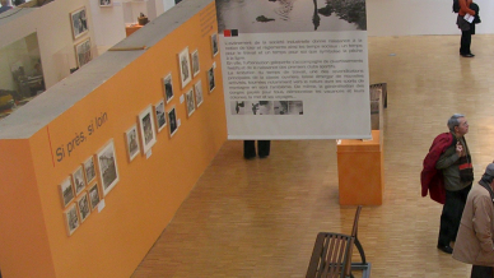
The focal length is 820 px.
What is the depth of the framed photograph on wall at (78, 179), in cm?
823.4
